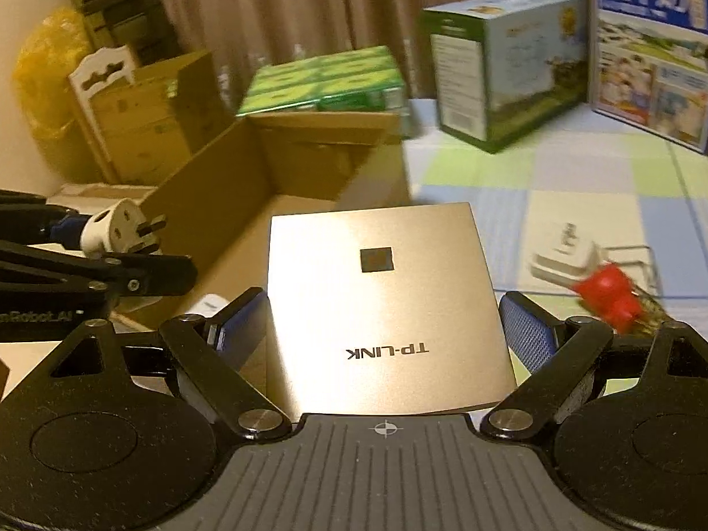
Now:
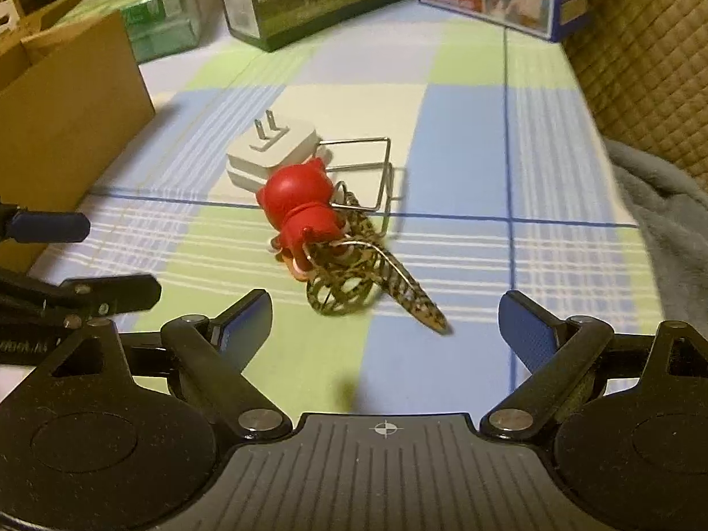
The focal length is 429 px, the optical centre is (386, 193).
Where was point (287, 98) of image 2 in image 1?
[536, 202]
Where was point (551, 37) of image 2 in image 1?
[703, 151]
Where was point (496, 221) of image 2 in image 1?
[707, 299]
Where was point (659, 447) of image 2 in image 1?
on the gripper
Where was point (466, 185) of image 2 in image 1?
[689, 275]
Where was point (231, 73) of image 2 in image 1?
[468, 172]
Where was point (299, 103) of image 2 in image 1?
[549, 208]
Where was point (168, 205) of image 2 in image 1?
hidden
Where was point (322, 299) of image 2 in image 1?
hidden
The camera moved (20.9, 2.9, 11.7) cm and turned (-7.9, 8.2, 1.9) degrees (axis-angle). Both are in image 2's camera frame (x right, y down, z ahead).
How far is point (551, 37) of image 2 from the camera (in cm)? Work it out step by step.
In image 1: (703, 151)
Lens distortion: too large to triangulate
Estimated depth ≈ 45.6 cm
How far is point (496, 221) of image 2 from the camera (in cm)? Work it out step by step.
In image 1: (707, 299)
Lens distortion: too large to triangulate
Estimated depth ≈ 26.9 cm
